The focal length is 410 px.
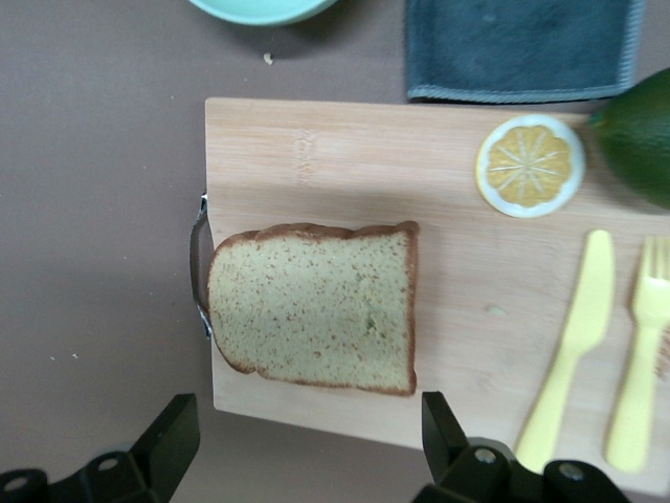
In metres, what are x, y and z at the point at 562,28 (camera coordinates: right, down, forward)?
(0.124, -0.124, 0.221)

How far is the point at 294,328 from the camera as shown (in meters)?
0.277

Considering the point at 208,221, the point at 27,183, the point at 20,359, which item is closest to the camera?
the point at 208,221

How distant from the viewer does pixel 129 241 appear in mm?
315

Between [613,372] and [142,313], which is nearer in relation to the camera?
[613,372]

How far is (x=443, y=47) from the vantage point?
0.234 metres

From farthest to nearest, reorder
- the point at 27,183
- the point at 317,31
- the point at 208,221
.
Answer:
the point at 27,183
the point at 208,221
the point at 317,31

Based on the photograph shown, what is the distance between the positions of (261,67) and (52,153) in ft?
0.595

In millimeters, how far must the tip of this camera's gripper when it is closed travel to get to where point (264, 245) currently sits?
127

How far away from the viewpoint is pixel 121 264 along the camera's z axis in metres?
0.321

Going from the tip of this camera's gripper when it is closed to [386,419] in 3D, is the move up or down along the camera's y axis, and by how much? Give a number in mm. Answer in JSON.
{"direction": "down", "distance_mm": 63}

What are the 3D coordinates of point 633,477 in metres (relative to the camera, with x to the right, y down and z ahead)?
(0.198, 0.150, 0.269)

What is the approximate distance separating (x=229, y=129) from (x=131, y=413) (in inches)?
10.53

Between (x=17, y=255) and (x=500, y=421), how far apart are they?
40.7cm

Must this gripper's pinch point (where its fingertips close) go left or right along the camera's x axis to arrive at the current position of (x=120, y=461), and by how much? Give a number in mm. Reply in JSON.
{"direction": "left", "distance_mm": 46}

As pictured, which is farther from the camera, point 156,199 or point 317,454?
point 317,454

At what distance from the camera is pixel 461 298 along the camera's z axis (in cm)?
26.4

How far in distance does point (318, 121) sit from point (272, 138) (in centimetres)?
3.3

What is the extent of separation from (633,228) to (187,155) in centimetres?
28.8

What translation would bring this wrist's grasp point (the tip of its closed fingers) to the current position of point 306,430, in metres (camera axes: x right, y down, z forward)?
(-0.014, 0.082, 0.160)

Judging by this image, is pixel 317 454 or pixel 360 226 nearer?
pixel 360 226

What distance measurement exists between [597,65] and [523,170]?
0.221ft

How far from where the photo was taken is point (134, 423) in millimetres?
361

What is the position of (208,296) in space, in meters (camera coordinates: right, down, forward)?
(-0.090, 0.030, 0.282)

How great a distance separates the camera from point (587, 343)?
0.252m

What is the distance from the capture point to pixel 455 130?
0.783ft

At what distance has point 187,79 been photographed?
0.897ft
